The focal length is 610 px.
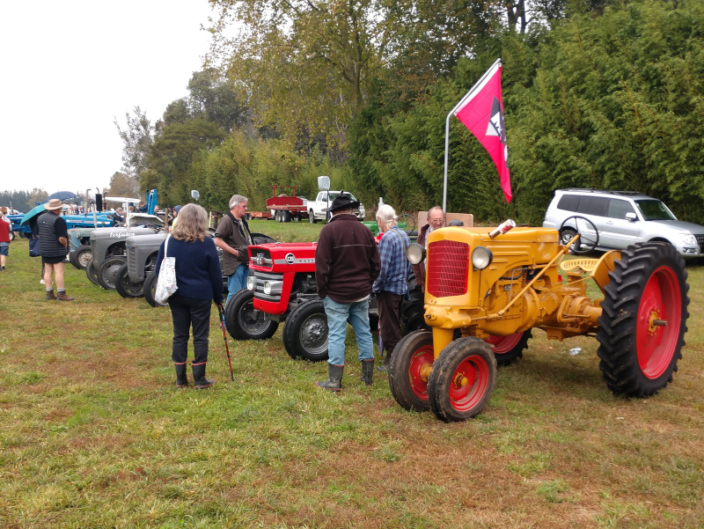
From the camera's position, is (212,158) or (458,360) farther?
(212,158)

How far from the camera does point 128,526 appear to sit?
2.90 metres

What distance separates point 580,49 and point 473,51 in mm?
7031

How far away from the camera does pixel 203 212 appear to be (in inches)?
204

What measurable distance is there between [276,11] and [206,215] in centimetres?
2216

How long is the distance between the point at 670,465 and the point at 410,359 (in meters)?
1.75

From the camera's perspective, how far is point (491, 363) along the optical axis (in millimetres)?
4395

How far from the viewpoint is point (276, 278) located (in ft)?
21.1

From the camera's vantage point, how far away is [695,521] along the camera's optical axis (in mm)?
2930

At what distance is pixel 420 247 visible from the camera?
478 cm

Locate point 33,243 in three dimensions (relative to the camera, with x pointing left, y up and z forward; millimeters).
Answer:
(7126, 472, 13562)

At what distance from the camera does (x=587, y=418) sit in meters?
4.41

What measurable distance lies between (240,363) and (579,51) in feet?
42.9

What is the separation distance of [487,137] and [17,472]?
629cm

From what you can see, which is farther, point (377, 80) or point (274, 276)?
point (377, 80)

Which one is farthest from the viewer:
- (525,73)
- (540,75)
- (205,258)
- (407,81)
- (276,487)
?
(407,81)

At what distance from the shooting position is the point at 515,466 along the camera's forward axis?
3.58 m

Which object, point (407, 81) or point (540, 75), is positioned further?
point (407, 81)

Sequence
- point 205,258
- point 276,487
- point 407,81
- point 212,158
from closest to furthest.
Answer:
1. point 276,487
2. point 205,258
3. point 407,81
4. point 212,158

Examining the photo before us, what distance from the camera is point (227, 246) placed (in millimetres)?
7148

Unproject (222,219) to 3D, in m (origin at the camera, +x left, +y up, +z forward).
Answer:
(1.53, 0.53, 7.15)

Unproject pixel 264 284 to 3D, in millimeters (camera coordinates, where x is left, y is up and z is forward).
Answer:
(933, -216, 6469)

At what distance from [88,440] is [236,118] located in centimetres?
5643
